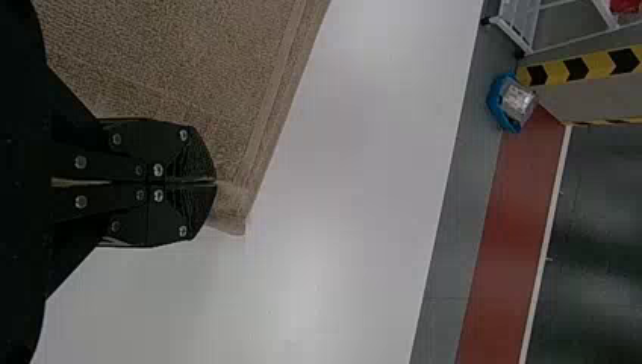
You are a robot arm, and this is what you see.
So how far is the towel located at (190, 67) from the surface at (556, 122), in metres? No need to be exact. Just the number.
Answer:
2.79
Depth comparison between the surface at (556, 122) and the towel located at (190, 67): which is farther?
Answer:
surface at (556, 122)
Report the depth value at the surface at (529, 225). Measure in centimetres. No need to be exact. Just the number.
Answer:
224
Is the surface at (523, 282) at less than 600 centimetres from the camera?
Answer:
Yes.
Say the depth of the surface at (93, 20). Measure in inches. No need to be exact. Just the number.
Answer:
7
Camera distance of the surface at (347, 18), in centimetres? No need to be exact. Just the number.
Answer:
28
